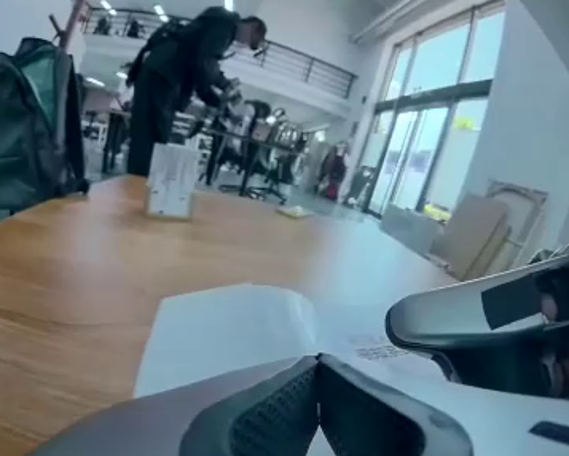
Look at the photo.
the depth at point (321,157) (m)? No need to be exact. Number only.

5.5

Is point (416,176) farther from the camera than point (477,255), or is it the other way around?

point (416,176)

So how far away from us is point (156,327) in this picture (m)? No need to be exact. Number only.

0.2

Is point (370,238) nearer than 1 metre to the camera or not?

Yes

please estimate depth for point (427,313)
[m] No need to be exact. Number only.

0.1

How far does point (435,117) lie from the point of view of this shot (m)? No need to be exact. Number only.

3.4

